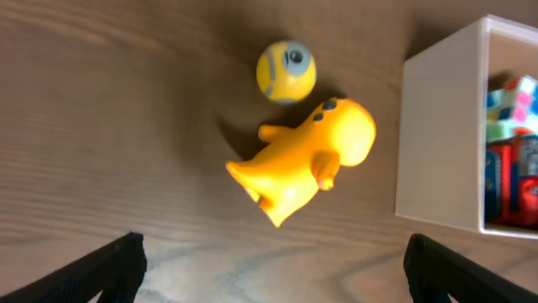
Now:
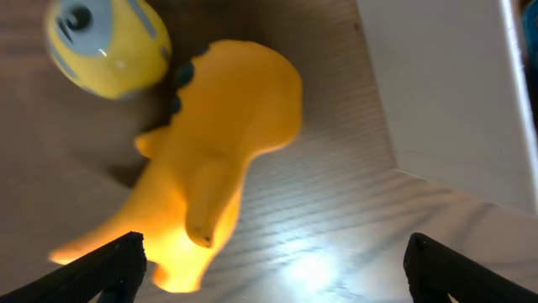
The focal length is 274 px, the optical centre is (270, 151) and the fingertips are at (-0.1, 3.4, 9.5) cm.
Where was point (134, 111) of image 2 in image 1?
[266, 111]
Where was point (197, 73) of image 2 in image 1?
[337, 107]
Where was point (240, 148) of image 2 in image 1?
[343, 154]
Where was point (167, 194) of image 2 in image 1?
[301, 159]
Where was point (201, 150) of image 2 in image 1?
[327, 144]
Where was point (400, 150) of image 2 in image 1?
[400, 200]
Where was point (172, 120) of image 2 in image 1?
[311, 124]
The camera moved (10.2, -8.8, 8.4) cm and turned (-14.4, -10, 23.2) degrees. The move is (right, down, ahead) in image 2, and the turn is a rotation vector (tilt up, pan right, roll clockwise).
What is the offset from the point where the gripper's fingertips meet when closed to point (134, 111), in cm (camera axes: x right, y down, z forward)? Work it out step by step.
Match in image 1: (266, 111)
Lens distortion: small
Without the rotation = (266, 111) rotated by (14.4, 10, -23.2) degrees = (283, 33)
Shift in x = 283 - 134 = 149 px
Pixels from centre = 283 - 270 = 13 px
Depth = (focal length * move right - pixels from centre * move ahead) / shift = (274 * 10.2 - 13 * 8.4) / 149 = (2794.8 - 109.2) / 149 = 2685.6 / 149 = 18.0 cm
Right of the camera: about -9.1 cm
Down from the camera: about -2.7 cm
Offset = (right, down, depth) - fingertips = (-9.1, -2.7, 18.0) - (-0.1, 3.4, 9.5) = (-9.0, -6.1, 8.5) cm
If I closed now, would that point be between the fingertips? no
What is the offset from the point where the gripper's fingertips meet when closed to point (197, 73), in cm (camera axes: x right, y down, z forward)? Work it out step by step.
Match in image 1: (337, 107)
Lens distortion: small
Without the rotation = (337, 107) rotated by (14.4, 10, -23.2) degrees = (356, -9)
Shift in x = 356 - 197 = 159 px
Pixels from centre = 356 - 270 = 86 px
Depth = (focal length * move right - pixels from centre * move ahead) / shift = (274 * 10.2 - 86 * 8.4) / 159 = (2794.8 - 722.4) / 159 = 2072.4 / 159 = 13.0 cm
Right of the camera = (x - centre x) * depth / focal length = (197 - 270) * 13.0 / 274 = -3.5 cm
Down from the camera = (y - centre y) * depth / focal length = (73 - 151) * 13.0 / 274 = -3.7 cm
Offset = (right, down, depth) - fingertips = (-3.5, -3.7, 13.0) - (-0.1, 3.4, 9.5) = (-3.4, -7.1, 3.5) cm
If I closed now, would that point be between the fingertips? no
